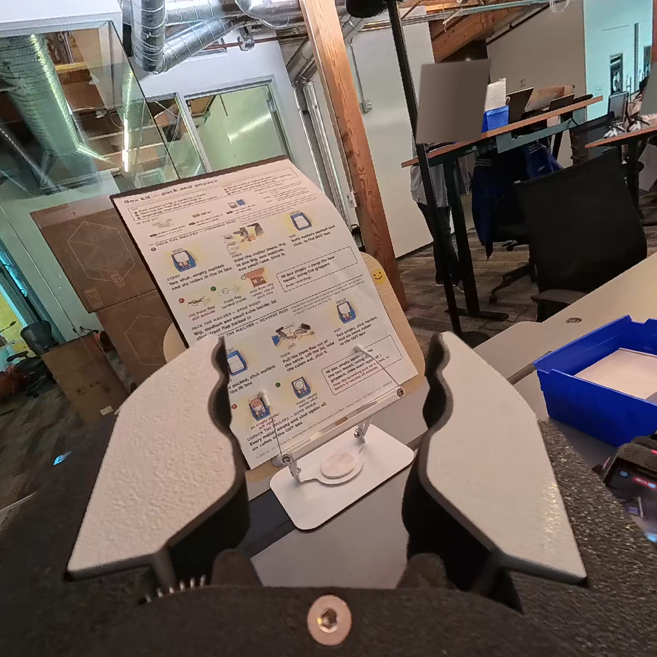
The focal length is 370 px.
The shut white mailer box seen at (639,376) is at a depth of 54.2cm.
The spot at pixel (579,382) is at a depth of 50.3cm.
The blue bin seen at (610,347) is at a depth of 62.4cm.
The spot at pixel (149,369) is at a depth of 294.9cm.
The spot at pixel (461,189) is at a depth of 331.5cm.
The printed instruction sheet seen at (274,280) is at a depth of 52.5cm.
